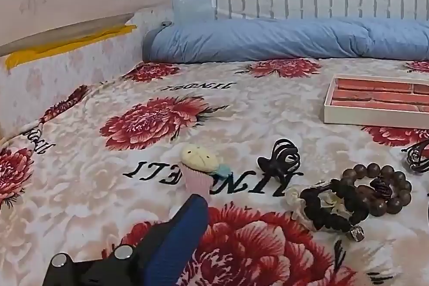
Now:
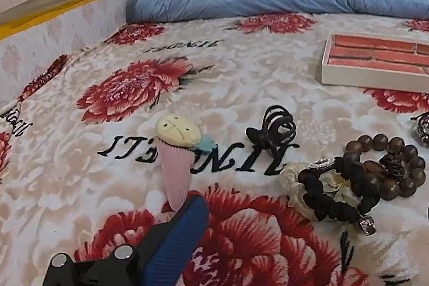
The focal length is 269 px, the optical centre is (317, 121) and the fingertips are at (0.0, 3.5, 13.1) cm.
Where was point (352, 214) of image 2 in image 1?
[344, 224]
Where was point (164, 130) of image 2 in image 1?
[188, 157]
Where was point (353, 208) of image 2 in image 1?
[345, 219]
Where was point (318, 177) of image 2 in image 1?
[317, 195]
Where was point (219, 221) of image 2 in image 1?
[234, 230]
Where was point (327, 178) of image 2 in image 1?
[324, 197]
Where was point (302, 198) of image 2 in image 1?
[303, 211]
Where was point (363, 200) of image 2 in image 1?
[354, 214]
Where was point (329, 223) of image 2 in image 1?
[326, 233]
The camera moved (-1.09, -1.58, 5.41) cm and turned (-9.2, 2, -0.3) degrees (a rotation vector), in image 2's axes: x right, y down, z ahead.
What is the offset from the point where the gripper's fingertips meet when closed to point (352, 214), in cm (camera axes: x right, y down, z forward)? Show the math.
In image 1: (344, 224)
Lens distortion: small
With the camera's turn undone = (344, 224) rotated by (9.2, -2, 0.3) degrees = (333, 177)
Shift in y = 177 − 214 = -37 px
Pixels from centre = 177 − 121 = 56 px
Depth = (focal length × move down − pixels from centre × move ahead) ÷ shift = (269 × (-1.58) − 56 × 5.41) ÷ (-37) = (-425.02 − 302.96) ÷ (-37) = -727.98 ÷ (-37) = 19.7 cm
Right of the camera ≈ 2.7 cm
Down from the camera ≈ 7.2 cm
Offset = (right, down, depth) − fingertips = (2.7, 7.2, 19.7) − (0.0, 3.5, 13.1) = (2.7, 3.7, 6.6) cm
Between the fingers? no
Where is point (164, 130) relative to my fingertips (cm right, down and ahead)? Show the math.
In image 1: (188, 157)
Lens distortion: too large to triangulate
Depth by eye ≈ 25.3 cm
Right of the camera ≈ -16.4 cm
Down from the camera ≈ 1.0 cm
Offset = (right, down, depth) − fingertips = (-16.4, 1.0, 25.3) − (0.0, 3.5, 13.1) = (-16.4, -2.5, 12.2) cm
Between the fingers? no
